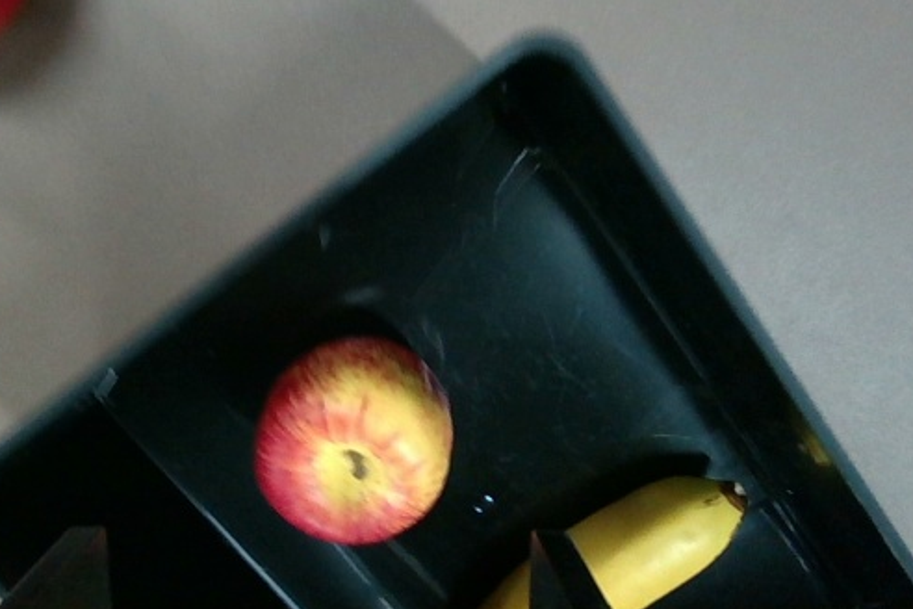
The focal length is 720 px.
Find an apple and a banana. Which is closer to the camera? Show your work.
Apple: pixel (355, 424), depth ≈ 25.0 cm
Banana: pixel (644, 544), depth ≈ 29.0 cm
Comparison: 25.0 < 29.0
Closer to the camera: apple
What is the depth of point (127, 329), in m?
0.317
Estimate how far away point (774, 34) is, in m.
0.264
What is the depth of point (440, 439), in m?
0.259
